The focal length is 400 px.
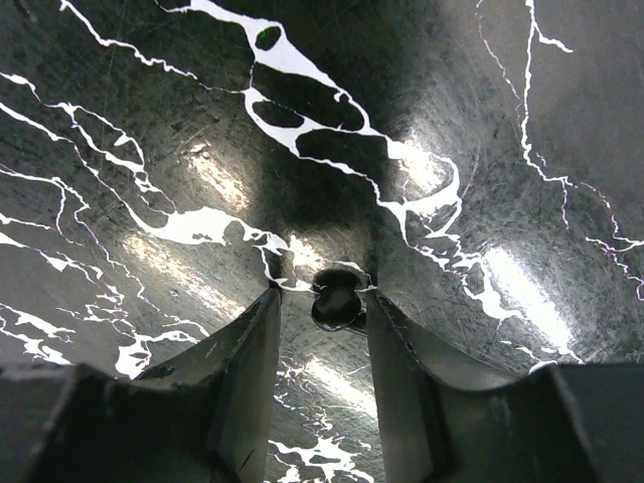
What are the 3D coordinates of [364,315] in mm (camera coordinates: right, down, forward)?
(15, 28, 157)

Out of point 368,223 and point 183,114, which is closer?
point 183,114

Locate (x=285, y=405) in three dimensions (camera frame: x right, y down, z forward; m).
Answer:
(-0.020, 0.077, 0.191)

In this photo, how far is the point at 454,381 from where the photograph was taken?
0.063 meters

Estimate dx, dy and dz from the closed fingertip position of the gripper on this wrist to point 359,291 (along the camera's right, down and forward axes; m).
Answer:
(0.015, -0.002, 0.001)

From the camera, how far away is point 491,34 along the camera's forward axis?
0.332 ft

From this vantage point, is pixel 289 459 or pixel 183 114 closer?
pixel 183 114

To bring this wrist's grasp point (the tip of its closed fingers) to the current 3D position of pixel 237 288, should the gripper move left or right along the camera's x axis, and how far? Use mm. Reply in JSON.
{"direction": "left", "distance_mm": 32}

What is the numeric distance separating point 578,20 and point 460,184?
5.1 centimetres

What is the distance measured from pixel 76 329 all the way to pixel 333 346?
0.107 m

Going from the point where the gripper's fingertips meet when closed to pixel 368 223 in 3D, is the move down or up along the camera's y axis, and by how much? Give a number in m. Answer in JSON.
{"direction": "up", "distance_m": 0.027}

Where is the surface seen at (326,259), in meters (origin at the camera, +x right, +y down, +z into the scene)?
(0.000, 0.005, 0.142)

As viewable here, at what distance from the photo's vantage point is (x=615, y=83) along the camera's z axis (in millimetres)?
108

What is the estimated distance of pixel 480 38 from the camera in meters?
0.102

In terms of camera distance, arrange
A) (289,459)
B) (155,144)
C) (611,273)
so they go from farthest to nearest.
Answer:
(289,459) > (611,273) > (155,144)

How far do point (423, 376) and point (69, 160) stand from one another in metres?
0.119

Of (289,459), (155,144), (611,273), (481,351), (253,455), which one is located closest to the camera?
(253,455)

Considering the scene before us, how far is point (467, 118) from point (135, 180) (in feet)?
0.338

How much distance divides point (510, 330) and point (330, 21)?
13.5 centimetres

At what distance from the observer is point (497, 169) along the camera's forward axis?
0.122m

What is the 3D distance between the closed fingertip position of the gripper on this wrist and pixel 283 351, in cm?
3.7

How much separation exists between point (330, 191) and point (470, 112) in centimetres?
4.7

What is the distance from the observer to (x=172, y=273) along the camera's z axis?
145mm

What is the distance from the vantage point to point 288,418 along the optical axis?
197mm

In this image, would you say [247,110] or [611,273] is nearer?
[247,110]

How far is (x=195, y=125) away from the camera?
114 millimetres

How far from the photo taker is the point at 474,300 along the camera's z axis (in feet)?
0.502
